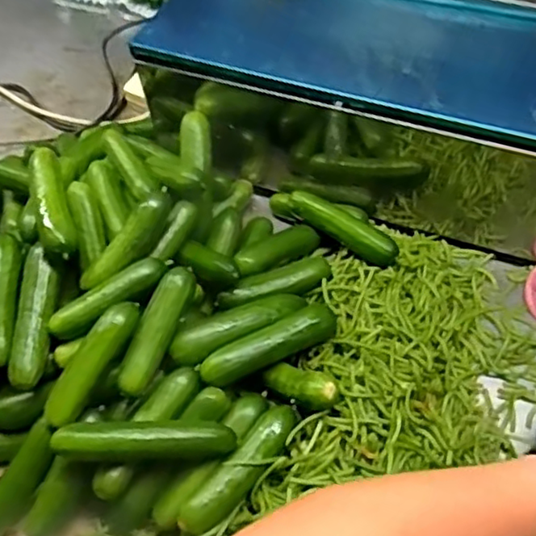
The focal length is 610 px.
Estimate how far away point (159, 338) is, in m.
0.502
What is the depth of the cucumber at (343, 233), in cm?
62.4
